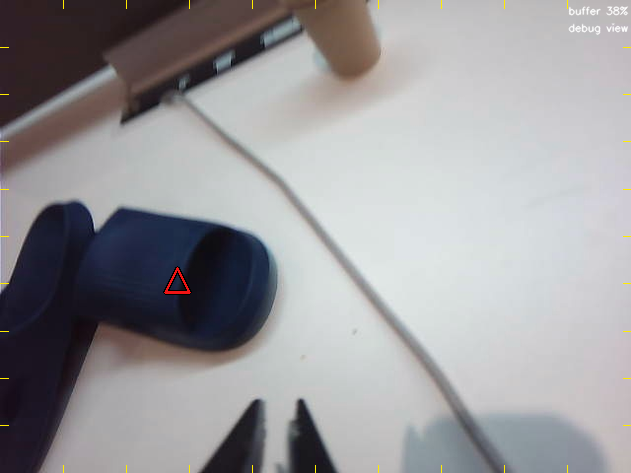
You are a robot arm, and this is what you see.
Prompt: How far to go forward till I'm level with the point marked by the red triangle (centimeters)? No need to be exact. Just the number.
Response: 20

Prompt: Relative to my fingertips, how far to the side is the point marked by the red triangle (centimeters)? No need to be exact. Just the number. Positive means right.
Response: -10

